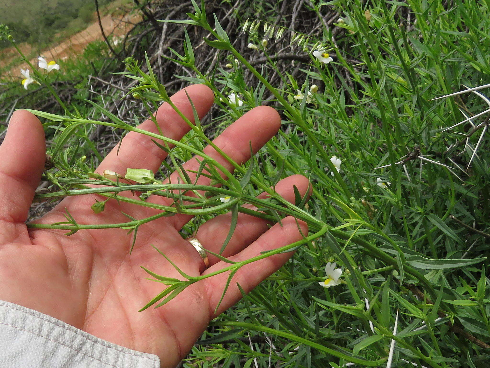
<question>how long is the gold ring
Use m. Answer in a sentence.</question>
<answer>Judging from the image, the gold ring is about 0.020 metres long.</answer>
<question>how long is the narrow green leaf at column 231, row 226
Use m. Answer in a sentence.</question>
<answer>Judging from the image, the narrow green leaf at column 231, row 226 is about 0.024 metres long.</answer>
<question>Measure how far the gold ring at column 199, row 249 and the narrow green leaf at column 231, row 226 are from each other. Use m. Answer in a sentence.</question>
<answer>The vector from the gold ring at column 199, row 249 to the narrow green leaf at column 231, row 226 has a length of 0.076 metres.</answer>
